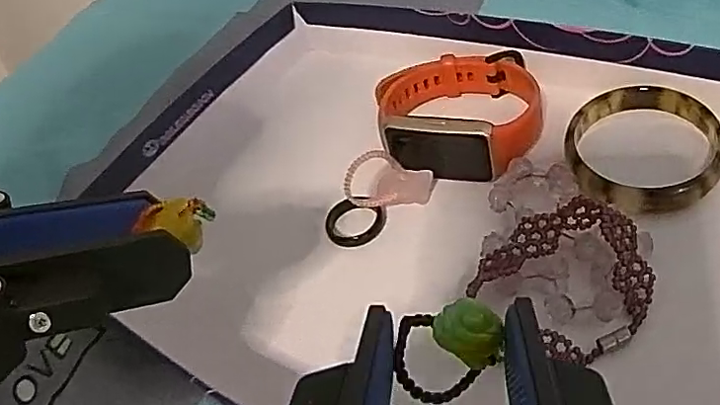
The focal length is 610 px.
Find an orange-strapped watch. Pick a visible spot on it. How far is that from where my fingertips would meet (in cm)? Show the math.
Where the fingertips would meet: pixel (449, 339), depth ≈ 12.9 cm
Orange-strapped watch: pixel (454, 147), depth ≈ 21.8 cm
Forward = object depth - fingertip depth = 21.8 - 12.9 = 8.9 cm
Right of the fingertips ≈ 0.3 cm
Down from the fingertips ≈ -4.6 cm
Distance = √(forward² + right² + down²) = √(8.9² + 0.3² + (-4.6)²) = 10.0 cm
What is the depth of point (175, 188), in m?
0.253
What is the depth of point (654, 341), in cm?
16.7
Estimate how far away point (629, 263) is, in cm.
17.8
